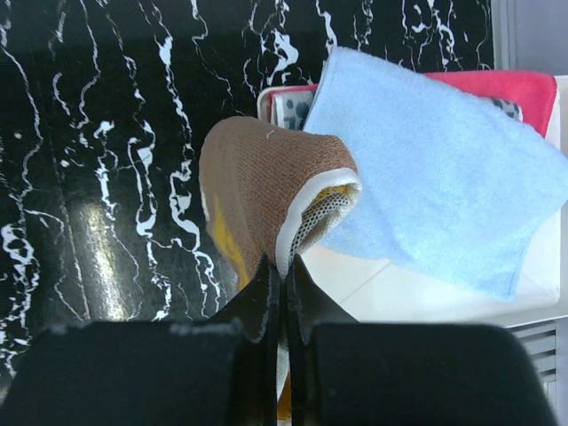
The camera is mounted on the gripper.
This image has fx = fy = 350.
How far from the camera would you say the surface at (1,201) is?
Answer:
approx. 34.7 cm
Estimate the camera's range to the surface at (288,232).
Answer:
approx. 12.0 cm
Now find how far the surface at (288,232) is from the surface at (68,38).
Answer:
approx. 35.9 cm
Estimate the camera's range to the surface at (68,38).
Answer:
approx. 34.1 cm
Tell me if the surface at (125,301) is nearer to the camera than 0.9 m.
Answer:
yes
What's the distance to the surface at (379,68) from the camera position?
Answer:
approx. 30.0 cm
